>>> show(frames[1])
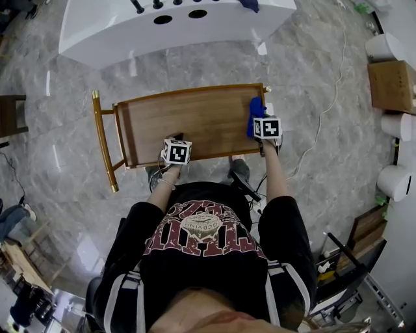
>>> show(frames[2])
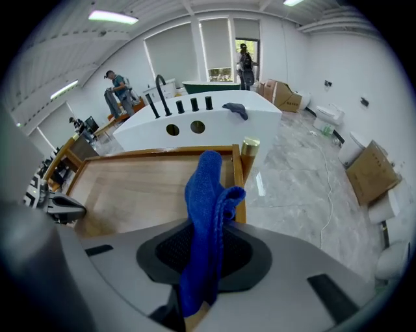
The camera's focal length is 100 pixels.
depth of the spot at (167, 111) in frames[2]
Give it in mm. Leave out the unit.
618
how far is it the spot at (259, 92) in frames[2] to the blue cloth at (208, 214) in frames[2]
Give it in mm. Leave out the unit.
3461
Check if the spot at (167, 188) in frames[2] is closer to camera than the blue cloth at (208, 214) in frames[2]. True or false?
False.
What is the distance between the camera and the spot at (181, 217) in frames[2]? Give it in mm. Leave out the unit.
120
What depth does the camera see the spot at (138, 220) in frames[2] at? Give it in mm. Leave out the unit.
125
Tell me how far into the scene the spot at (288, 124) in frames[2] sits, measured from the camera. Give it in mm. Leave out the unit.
1408
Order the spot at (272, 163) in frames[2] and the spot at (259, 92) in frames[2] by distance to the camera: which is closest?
spot at (272, 163) in frames[2]
